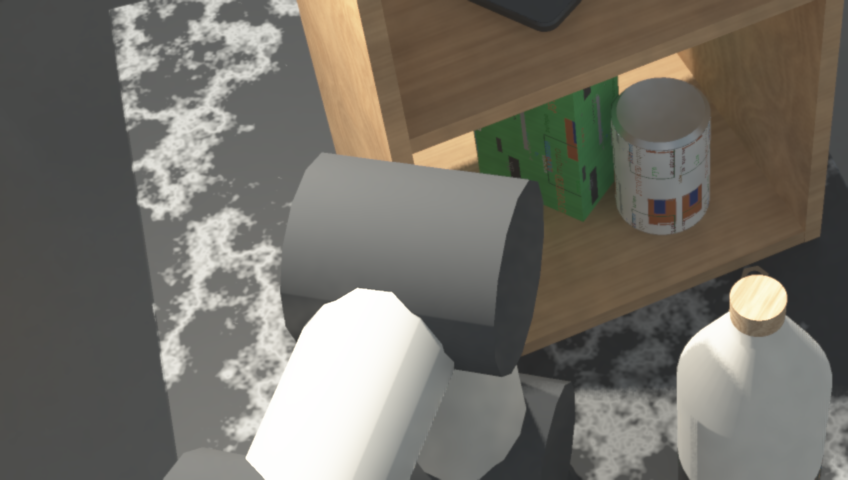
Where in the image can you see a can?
(661, 155)

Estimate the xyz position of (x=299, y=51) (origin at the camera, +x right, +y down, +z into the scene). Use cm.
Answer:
(-11.4, -17.2, 148.0)

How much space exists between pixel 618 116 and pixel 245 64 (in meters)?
0.41

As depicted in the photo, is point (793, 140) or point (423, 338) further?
point (793, 140)

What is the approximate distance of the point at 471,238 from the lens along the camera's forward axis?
815mm

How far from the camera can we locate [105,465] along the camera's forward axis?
2.29m

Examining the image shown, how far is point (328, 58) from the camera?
1144mm

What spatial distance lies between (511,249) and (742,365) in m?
0.16

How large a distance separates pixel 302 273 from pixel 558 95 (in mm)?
276

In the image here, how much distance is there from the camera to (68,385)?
2.39 meters

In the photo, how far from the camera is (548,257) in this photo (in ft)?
4.21

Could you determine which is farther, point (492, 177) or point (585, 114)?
point (585, 114)

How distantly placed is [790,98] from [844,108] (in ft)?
4.55

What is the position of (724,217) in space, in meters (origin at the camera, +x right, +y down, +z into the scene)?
(0.238, -0.018, 1.284)

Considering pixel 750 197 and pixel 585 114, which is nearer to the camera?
pixel 585 114

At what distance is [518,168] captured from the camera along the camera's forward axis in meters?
1.30

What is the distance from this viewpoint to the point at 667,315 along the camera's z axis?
125.0 cm

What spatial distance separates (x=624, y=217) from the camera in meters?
1.29
